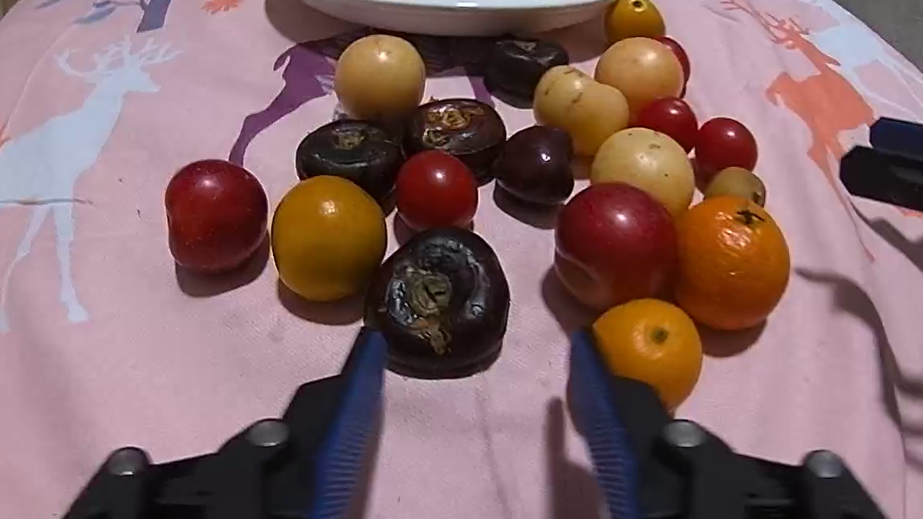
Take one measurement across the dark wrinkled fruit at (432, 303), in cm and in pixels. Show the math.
Actual size ≈ 4.2 cm
Endpoints: (366, 303), (510, 303)
Size in pixels = 510 − 366 = 144 px
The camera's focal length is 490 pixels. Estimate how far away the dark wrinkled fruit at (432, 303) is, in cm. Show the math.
Distance from the camera = focal length × actual size ÷ size in pixels = 490 × 4.2 ÷ 144 = 14.3 cm
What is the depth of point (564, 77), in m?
0.191
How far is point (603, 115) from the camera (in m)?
0.190
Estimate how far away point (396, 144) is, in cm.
18.7
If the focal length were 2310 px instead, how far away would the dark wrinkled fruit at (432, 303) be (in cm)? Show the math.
Distance from the camera = focal length × actual size ÷ size in pixels = 2310 × 4.2 ÷ 144 = 67.4 cm
